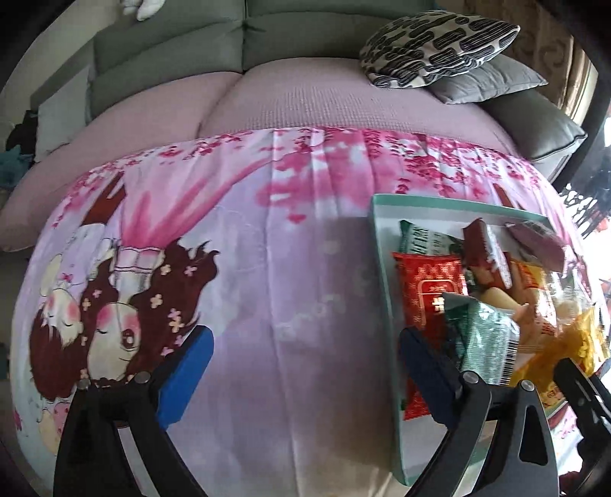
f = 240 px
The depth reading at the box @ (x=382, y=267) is 16.0 centimeters.
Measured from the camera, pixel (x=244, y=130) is 32.3 centimeters away.
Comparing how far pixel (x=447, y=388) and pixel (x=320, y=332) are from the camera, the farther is pixel (x=320, y=332).
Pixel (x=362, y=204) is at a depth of 22.6 centimeters.
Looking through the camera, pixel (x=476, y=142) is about 31.7 centimeters away.
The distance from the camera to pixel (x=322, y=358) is 15.8 centimeters.
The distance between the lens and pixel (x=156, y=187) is 24.7 centimeters.
